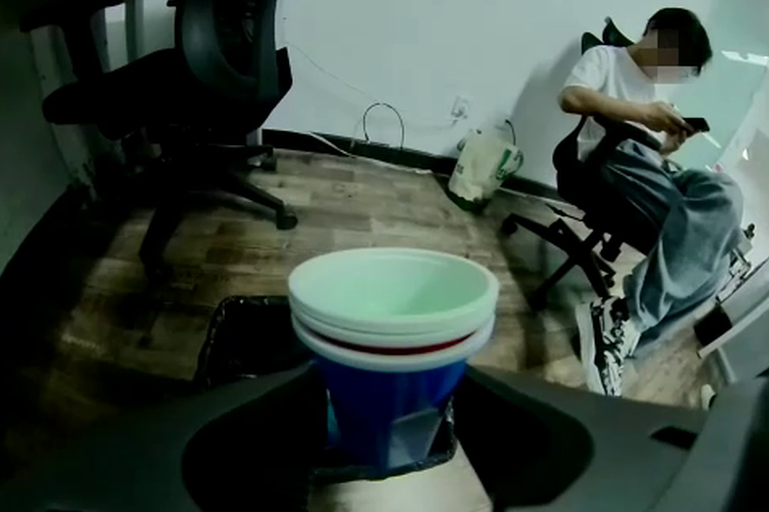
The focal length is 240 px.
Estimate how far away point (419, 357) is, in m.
0.056
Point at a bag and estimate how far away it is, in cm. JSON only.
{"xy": [487, 160], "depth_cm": 95.3}
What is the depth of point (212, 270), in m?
0.566
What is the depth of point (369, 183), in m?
1.029
